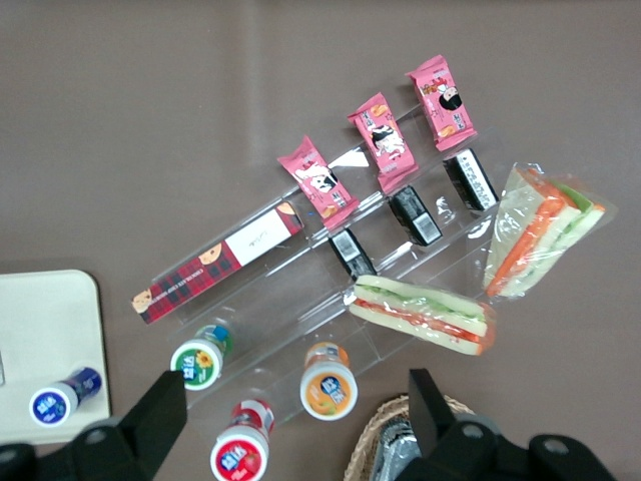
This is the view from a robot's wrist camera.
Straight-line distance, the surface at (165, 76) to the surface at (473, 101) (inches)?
As the crow flies, the surface at (165, 76) to the surface at (473, 101) is 18.6 inches.

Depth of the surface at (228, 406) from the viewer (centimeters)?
The surface at (228, 406) is at a depth of 60.7 centimeters.

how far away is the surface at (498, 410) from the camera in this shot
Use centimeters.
Looking through the camera, the surface at (498, 410) is about 61.4 centimeters away.

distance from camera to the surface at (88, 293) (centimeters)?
From the viewpoint of this photo, the surface at (88, 293) is 59.3 centimeters away.

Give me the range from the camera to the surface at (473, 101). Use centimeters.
Relative to the camera, the surface at (473, 101) sits at a depth of 59.1 centimeters.

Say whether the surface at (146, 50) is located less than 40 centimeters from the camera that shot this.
No.

